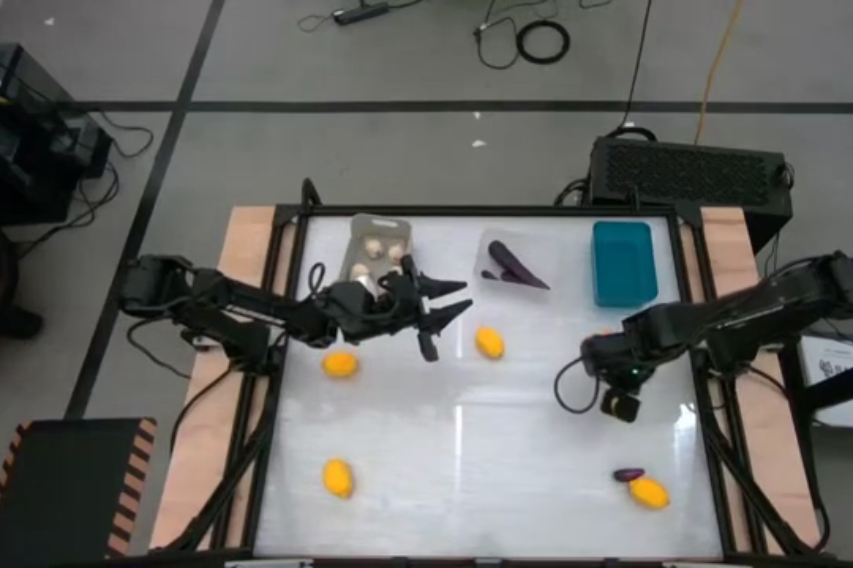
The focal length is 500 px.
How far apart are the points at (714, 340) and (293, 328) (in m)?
0.729
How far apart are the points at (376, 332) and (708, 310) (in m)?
0.499
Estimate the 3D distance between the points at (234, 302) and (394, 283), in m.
0.225
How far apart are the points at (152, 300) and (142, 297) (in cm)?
1.2
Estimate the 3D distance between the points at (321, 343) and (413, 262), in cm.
19.6
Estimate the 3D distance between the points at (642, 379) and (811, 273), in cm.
30.8
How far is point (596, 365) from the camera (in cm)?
76.3
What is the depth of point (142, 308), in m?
0.672
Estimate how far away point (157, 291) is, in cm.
68.8
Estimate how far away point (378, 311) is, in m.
0.803
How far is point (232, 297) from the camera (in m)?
0.714
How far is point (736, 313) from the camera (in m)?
0.684
